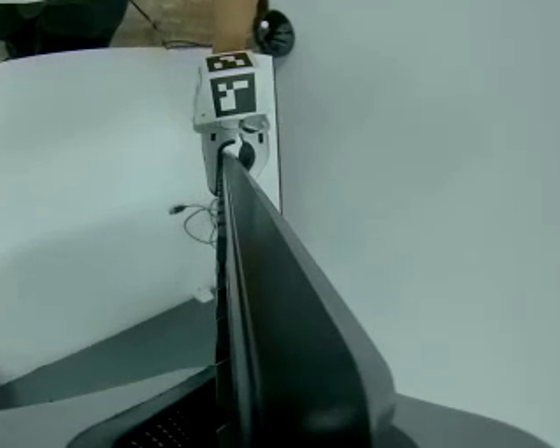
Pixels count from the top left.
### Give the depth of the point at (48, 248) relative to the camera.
I'd estimate 40.0 centimetres.

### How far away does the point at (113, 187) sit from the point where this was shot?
The depth is 46.8 centimetres.

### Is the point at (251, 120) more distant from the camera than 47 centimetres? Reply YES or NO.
NO

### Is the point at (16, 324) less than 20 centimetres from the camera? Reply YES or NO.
NO

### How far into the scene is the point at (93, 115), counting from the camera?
Close to 40.5 centimetres.

